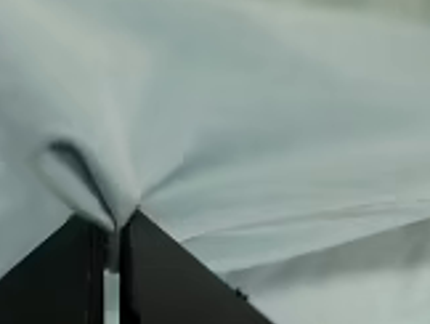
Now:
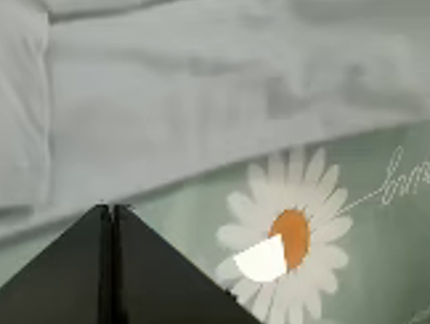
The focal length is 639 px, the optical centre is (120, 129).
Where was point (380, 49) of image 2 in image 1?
out of view
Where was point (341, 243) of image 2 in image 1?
out of view
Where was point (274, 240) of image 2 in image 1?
out of view
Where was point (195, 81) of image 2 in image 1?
out of view
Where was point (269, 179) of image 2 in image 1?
out of view
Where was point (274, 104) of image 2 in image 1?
out of view
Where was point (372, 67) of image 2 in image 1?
out of view
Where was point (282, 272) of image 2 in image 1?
out of view
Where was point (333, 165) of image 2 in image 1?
out of view
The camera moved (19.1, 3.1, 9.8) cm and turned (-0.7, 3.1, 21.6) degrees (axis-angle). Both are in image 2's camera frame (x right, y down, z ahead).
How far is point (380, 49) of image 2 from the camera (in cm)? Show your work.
Match in image 1: out of view, so can't triangulate
Depth ≈ 43.9 cm
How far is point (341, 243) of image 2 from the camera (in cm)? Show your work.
Match in image 1: out of view, so can't triangulate
Depth ≈ 42.6 cm
